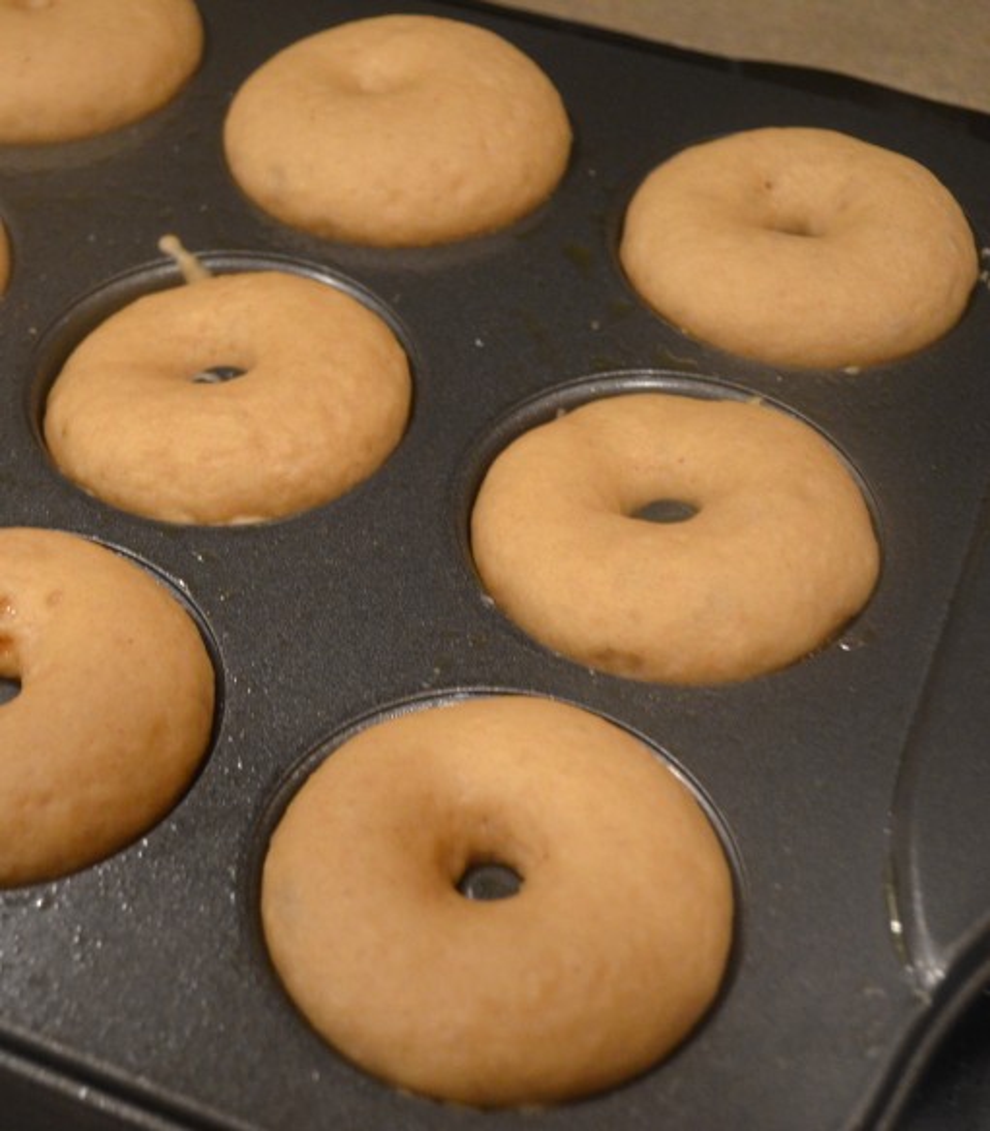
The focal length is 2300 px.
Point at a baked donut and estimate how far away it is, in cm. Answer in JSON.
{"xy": [518, 951], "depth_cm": 37.8}
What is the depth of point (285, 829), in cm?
39.9
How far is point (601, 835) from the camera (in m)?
0.394
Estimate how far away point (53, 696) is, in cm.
40.9
